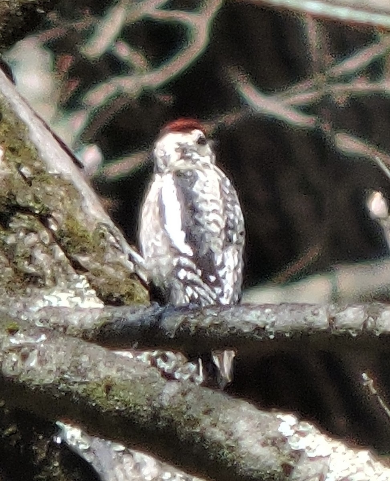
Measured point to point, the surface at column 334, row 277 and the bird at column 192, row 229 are 18.7 cm apart.
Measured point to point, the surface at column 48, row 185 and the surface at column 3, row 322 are 20.2 cm apart.
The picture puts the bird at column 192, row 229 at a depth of 76.1 cm.
